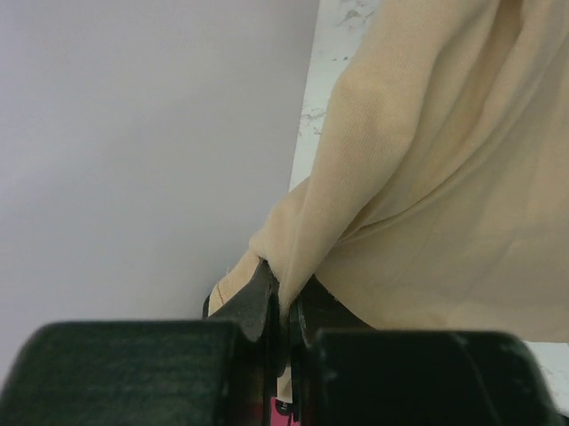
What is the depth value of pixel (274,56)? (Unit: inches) Roughly 23.6 inches.
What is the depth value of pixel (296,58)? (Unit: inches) Roughly 24.8 inches.
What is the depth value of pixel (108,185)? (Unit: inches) Roughly 19.2 inches.
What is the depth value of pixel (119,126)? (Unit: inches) Roughly 18.7 inches.
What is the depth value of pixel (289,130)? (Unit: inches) Roughly 26.3 inches.
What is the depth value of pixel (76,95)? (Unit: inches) Roughly 17.0 inches.
